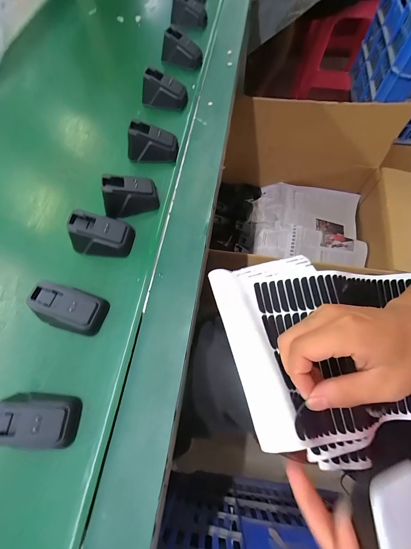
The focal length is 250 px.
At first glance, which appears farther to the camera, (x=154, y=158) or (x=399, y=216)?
(x=399, y=216)

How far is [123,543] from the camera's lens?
21.6cm

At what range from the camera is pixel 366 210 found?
815mm

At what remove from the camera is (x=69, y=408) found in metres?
0.224

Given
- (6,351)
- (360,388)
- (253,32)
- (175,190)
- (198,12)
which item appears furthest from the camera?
(253,32)

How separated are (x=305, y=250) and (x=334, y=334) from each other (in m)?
0.642

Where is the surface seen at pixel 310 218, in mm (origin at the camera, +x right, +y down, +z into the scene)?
(352, -188, 848)

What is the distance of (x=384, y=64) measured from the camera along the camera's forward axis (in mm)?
785

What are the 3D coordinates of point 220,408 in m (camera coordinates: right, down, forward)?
(0.015, 0.139, 0.263)

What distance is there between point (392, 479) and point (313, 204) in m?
0.839

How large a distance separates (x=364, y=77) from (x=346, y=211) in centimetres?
46.8

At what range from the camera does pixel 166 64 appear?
0.456m

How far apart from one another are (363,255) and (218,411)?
0.705 m

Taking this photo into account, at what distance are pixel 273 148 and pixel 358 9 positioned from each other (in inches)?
38.62

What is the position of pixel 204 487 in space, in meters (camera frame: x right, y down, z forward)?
(-0.002, 0.437, 0.519)

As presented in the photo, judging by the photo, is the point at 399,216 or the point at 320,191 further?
the point at 320,191

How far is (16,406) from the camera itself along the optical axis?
0.209 meters

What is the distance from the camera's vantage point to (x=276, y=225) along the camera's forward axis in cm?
79.9

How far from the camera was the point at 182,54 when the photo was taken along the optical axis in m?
0.440

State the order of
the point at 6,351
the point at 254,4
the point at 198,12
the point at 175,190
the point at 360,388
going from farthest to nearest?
the point at 254,4
the point at 198,12
the point at 175,190
the point at 6,351
the point at 360,388

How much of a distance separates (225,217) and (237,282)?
0.584 m

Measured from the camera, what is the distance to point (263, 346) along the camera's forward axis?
0.250 meters

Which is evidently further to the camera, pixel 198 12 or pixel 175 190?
pixel 198 12
